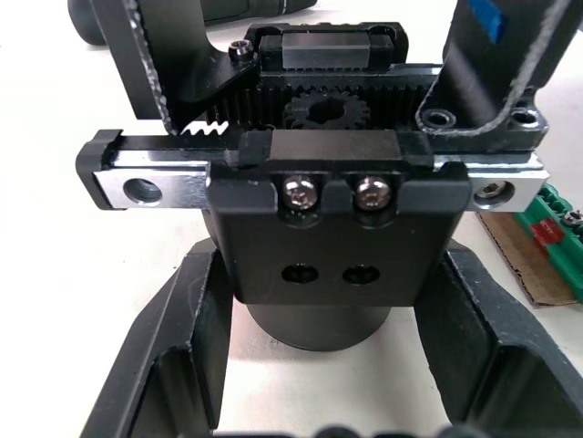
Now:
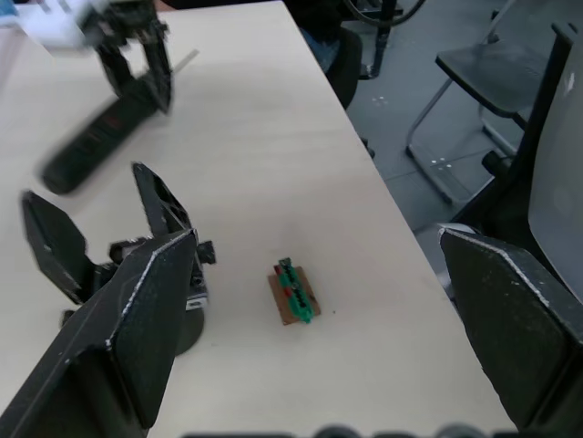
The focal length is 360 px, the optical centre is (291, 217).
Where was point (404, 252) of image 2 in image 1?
out of view
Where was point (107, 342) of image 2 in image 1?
on the gripper
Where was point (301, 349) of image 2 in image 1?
out of view
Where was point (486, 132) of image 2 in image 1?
out of view
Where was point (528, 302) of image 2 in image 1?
on the gripper
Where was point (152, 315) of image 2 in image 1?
on the gripper
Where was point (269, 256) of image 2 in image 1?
hidden
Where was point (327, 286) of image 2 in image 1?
out of view
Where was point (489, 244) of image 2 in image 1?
on the gripper
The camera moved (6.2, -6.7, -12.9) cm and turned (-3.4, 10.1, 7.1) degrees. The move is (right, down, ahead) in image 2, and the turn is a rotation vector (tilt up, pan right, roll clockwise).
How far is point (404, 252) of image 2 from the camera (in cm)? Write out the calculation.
Match in image 1: out of view, so can't triangulate
Depth ≈ 28.0 cm
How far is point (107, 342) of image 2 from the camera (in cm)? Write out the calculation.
Match in image 1: it moves with the camera, so can't triangulate
Depth ≈ 5.6 cm
